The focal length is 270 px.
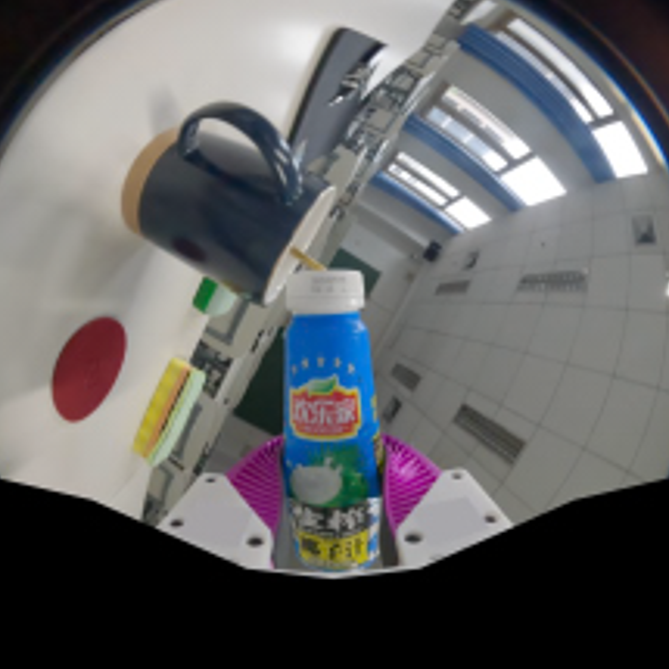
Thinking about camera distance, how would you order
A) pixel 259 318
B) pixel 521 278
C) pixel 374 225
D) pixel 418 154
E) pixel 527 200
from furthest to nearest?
pixel 374 225, pixel 418 154, pixel 527 200, pixel 521 278, pixel 259 318

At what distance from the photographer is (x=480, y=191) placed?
3458 mm

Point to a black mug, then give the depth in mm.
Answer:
(216, 191), 103 mm

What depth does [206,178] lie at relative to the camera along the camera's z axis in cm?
10.2

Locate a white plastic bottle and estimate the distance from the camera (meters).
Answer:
(331, 421), 0.102 meters

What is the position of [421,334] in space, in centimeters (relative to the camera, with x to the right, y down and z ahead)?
(147.9, 0.1, 447.2)

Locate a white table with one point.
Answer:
(94, 250)

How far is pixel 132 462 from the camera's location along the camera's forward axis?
284mm

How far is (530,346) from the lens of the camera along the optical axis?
2.084m

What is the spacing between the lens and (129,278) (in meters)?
0.149

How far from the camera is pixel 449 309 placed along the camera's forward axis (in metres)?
3.972

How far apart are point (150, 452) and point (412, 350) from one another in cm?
447.7

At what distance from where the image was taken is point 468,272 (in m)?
3.967

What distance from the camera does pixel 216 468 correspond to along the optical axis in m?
5.332

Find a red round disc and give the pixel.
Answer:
[91, 365]

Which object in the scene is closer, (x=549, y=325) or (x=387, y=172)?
(x=549, y=325)

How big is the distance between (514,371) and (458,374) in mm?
863

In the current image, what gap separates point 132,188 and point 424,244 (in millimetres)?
6061

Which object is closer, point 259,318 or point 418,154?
point 259,318

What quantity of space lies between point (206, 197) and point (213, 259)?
3.1 cm

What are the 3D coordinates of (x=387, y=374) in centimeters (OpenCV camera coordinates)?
(97.6, 74.5, 493.4)
